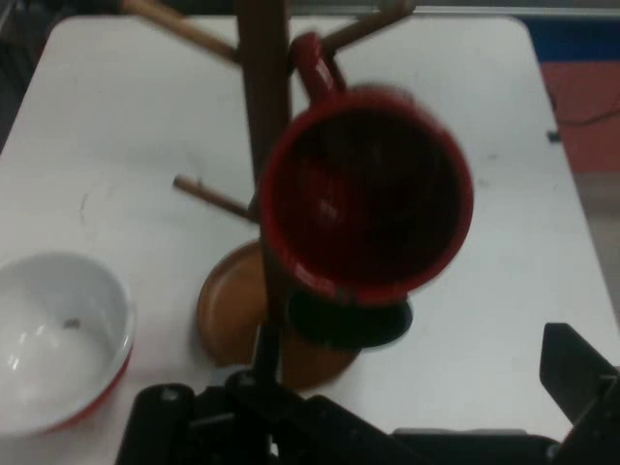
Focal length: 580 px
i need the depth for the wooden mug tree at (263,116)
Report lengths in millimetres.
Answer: 303
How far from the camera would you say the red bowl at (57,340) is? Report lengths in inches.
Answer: 19.7
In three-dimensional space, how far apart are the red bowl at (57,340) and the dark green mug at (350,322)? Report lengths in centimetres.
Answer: 25.6
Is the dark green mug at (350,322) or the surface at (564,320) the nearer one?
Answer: dark green mug at (350,322)
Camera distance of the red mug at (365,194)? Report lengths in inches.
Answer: 14.3
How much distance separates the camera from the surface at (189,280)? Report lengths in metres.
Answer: 0.546
